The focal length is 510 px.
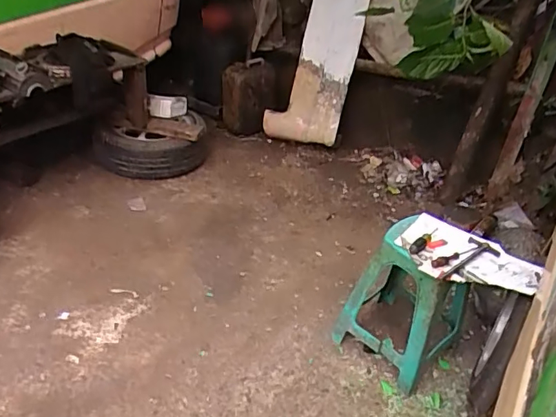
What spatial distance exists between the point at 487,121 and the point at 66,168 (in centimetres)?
195.0

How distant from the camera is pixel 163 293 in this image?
1.86 m

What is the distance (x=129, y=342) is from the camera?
1.67 meters

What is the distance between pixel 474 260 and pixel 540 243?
0.76 meters

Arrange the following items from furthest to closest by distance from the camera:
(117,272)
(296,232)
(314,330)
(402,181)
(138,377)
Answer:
(402,181) → (296,232) → (117,272) → (314,330) → (138,377)

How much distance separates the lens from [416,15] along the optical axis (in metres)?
2.25

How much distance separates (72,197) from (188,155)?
544mm

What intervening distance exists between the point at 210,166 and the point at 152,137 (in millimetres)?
307

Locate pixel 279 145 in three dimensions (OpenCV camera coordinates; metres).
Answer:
(0.007, -0.354, 2.872)

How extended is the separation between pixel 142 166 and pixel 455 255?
1.51 m

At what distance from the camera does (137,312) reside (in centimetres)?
176.6

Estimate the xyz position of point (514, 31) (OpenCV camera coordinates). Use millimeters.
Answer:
(1027, -768, 2220)

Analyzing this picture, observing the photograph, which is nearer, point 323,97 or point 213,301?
point 213,301

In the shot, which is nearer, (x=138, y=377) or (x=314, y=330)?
(x=138, y=377)

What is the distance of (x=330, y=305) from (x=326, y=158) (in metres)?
1.09

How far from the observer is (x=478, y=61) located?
2286 mm

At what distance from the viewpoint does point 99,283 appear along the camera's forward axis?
1946mm

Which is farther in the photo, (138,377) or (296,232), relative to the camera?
(296,232)

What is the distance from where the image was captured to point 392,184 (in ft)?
8.59

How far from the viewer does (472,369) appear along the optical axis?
169.8cm

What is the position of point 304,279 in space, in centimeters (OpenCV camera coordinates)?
(10.8, 29.1, 208.1)

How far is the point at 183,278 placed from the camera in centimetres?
196.7

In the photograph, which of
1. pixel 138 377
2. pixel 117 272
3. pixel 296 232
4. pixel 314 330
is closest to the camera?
pixel 138 377
